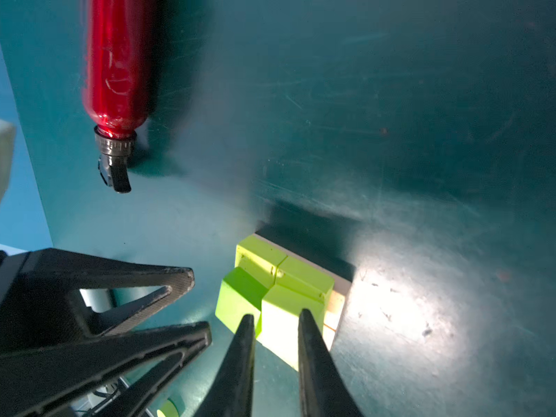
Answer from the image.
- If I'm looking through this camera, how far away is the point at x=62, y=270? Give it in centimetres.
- 11.2 cm
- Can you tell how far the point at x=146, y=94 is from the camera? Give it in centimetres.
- 18.2 cm
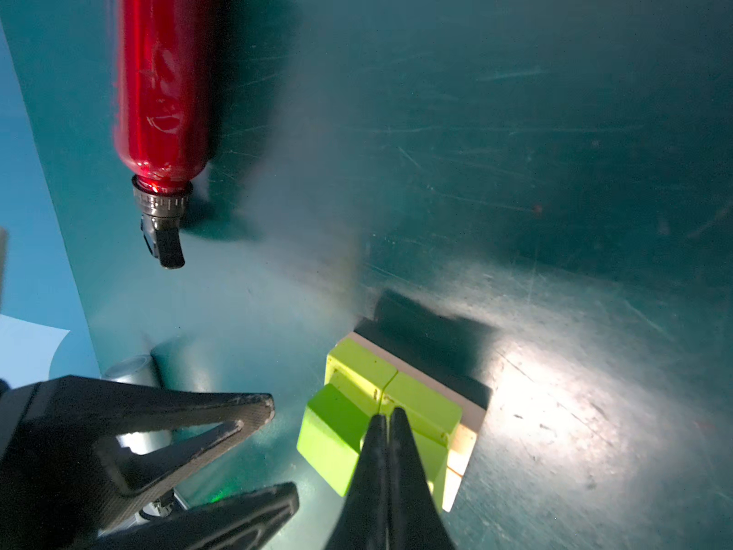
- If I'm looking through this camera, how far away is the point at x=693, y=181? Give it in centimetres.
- 7.7 cm
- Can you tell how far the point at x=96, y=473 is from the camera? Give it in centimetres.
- 12.1 cm
